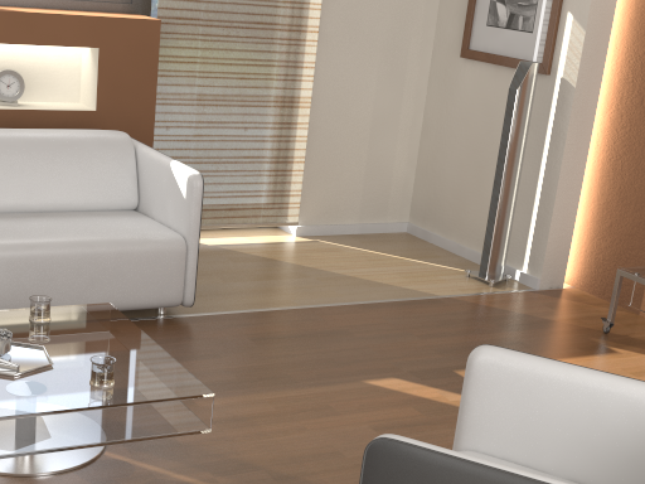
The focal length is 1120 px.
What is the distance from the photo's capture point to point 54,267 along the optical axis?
4.53 m

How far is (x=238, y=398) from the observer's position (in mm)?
4119

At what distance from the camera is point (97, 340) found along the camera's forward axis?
12.1 feet

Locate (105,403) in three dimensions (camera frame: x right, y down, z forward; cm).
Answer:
(-63, 47, 319)

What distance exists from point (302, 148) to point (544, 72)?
1.41 metres

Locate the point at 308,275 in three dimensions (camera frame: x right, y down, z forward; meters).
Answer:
(-0.08, 0.18, 5.85)

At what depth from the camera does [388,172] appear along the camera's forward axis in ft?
22.6

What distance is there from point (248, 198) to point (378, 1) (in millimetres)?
1343

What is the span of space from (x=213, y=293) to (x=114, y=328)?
1551 millimetres

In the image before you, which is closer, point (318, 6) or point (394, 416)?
point (394, 416)

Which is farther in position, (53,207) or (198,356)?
(53,207)

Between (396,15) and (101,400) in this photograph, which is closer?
(101,400)

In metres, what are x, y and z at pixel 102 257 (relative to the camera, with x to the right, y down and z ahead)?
(-0.92, 0.06, 4.63)

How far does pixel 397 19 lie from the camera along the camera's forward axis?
6.62 meters

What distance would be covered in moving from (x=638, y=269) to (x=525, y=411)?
2.60m

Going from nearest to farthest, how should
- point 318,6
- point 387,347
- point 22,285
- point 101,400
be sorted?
point 101,400 → point 22,285 → point 387,347 → point 318,6

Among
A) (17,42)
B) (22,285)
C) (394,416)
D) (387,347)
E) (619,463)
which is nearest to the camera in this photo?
(619,463)

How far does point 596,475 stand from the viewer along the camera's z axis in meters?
2.87

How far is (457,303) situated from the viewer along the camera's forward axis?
18.6 ft

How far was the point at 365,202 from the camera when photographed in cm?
685

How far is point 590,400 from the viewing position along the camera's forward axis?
284 centimetres

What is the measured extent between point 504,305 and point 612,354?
723 mm

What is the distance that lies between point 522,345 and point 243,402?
157 cm
